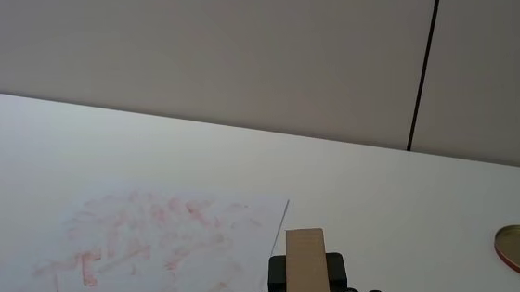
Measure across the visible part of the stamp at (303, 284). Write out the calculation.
Physical span: about 1.8 cm
Edges: (286, 285), (330, 283)
Apparent span = sqrt((330 - 286)^2 + (285 - 283)^2) = 44 px
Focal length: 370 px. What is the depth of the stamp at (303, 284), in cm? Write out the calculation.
Depth = focal length * physical span / apparent span = 370 * 1.8 / 44 = 15.1 cm
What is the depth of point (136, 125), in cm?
52.2
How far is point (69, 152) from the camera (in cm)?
45.7
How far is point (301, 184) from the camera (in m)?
0.41
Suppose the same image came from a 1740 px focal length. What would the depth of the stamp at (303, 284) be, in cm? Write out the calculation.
Depth = focal length * physical span / apparent span = 1740 * 1.8 / 44 = 71.2 cm
